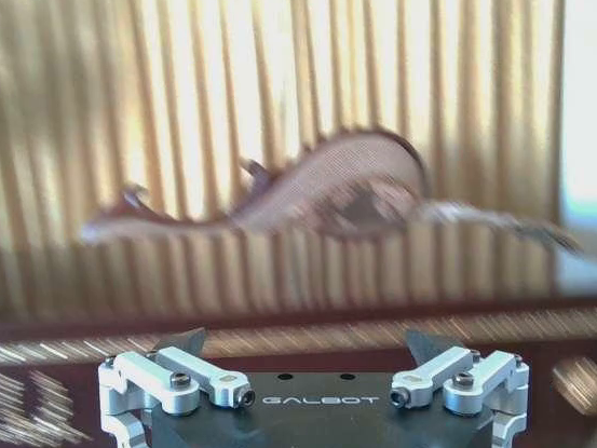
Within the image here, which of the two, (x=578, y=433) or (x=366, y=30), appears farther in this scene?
(x=366, y=30)

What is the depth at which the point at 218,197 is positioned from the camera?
99.79 inches

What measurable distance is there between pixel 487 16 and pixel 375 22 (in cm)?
63.1

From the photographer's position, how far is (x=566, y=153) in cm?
210.7

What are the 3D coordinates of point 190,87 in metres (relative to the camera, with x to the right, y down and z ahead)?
(-0.622, -0.784, 2.440)

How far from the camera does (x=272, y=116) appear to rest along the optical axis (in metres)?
2.463

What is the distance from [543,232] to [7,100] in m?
2.794

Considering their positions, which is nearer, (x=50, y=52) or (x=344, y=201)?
(x=344, y=201)

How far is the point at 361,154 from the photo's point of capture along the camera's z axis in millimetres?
1931

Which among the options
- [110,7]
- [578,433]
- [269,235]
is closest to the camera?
[578,433]

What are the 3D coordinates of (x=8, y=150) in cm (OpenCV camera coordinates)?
(-173.8, -44.0, 247.3)

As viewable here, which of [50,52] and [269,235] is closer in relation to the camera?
[269,235]

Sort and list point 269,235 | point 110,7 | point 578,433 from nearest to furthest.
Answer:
1. point 578,433
2. point 269,235
3. point 110,7

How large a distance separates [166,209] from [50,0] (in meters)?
1.335

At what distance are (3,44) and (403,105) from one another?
2.328 metres

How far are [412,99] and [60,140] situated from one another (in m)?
2.093

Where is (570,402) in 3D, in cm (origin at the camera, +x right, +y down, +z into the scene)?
(26.4, 17.3, 40.9)

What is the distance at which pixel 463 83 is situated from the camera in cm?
249.1

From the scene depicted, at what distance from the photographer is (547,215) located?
251.4 cm

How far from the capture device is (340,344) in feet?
1.309

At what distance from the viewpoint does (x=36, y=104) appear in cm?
244.3

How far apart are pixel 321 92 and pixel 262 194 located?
85.0cm

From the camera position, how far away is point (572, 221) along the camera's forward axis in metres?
2.087
